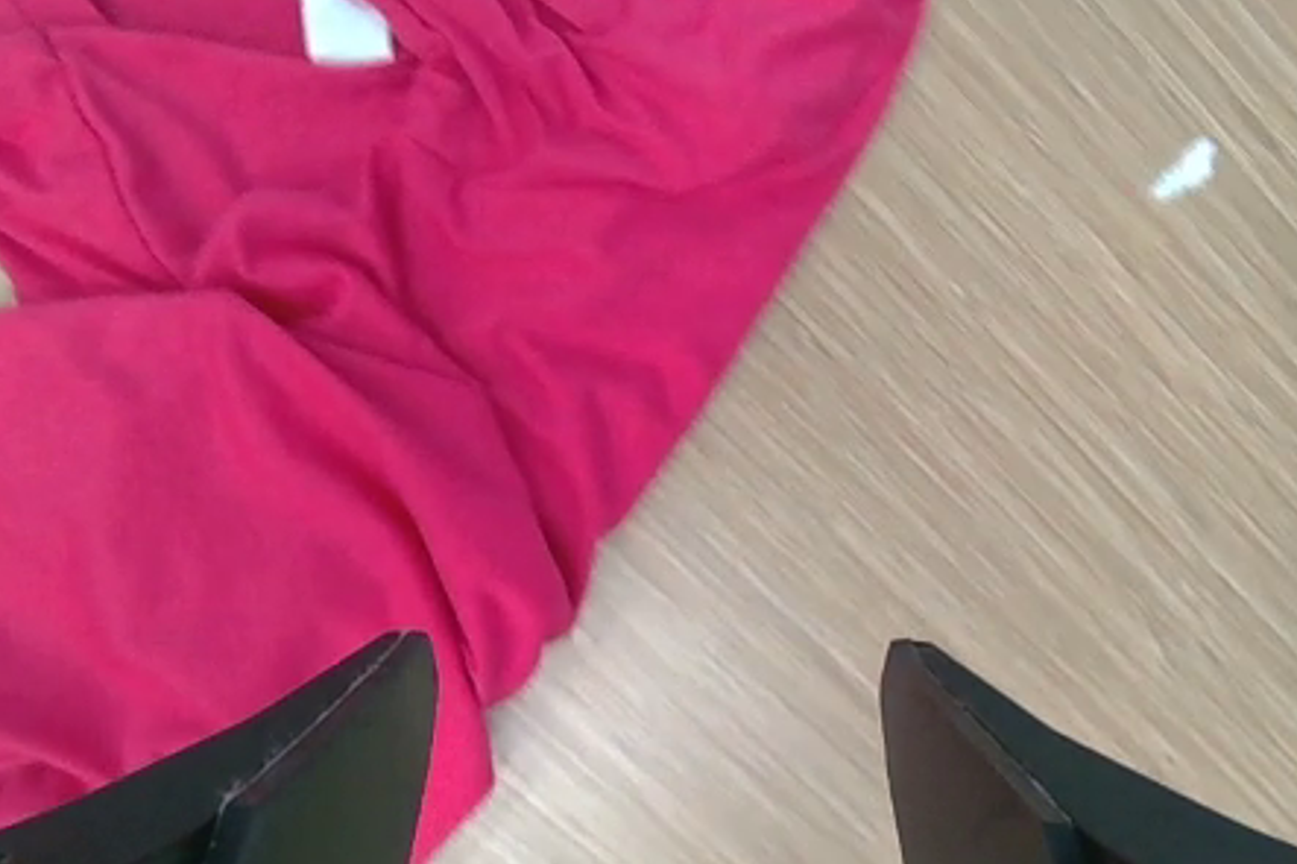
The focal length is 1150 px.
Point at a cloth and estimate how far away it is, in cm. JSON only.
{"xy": [358, 341], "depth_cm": 35.4}
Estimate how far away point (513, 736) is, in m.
0.398
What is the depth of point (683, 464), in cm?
39.5
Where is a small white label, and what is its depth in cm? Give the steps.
Pixel: (346, 33)
Edges: (303, 19), (385, 19)
Apparent size = 385 - 303 = 82 px
True size ≈ 2.5 cm
Depth = focal length * true size / apparent size = 1150 * 2.5 / 82 = 35.1 cm
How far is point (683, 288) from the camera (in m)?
0.371
